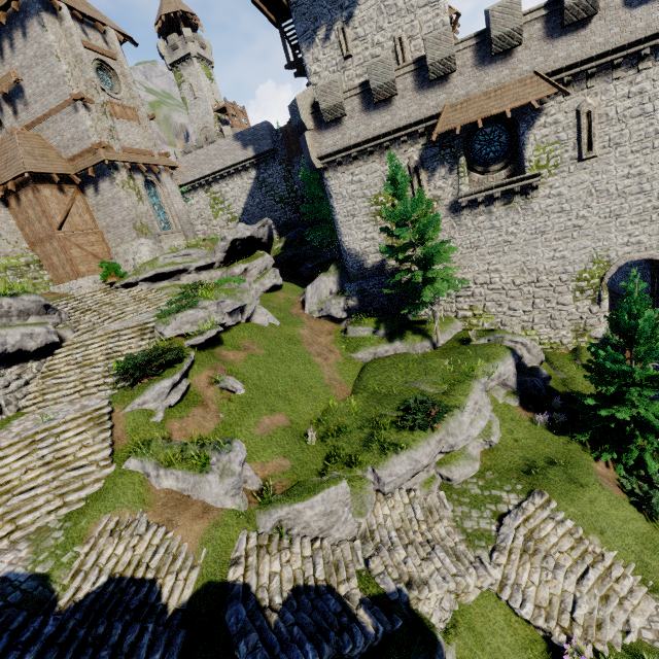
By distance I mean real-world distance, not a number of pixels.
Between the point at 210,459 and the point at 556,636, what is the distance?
1159 cm

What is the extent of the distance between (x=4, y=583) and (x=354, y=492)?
9.52 metres

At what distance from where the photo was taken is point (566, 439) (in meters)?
14.8

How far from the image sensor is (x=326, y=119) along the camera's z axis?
19.3 meters

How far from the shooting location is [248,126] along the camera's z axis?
61938mm

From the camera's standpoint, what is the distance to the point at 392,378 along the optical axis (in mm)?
17484

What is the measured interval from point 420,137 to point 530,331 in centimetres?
1337

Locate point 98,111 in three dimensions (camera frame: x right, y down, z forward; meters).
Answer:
(-15.13, -14.25, 21.56)

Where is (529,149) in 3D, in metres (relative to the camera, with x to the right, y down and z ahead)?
(10.70, -9.60, 17.61)

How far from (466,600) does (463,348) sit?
38.2 ft

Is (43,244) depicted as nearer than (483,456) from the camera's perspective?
No

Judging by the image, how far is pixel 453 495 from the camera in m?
13.5

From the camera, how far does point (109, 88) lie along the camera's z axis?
75.3 ft

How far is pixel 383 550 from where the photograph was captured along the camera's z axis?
417 inches

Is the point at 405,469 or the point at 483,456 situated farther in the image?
the point at 483,456

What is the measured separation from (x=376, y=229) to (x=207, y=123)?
172ft

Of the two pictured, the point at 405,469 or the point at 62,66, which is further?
the point at 62,66

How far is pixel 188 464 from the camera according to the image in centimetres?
1063

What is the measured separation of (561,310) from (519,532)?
13.8m

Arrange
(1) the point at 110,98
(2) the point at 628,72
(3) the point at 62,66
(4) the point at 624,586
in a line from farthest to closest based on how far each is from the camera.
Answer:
(1) the point at 110,98, (3) the point at 62,66, (2) the point at 628,72, (4) the point at 624,586

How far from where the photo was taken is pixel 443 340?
2000 cm

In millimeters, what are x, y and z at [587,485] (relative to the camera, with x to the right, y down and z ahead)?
(9822, 5940, 12547)

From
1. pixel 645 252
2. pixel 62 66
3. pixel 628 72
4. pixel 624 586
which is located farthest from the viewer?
pixel 62 66
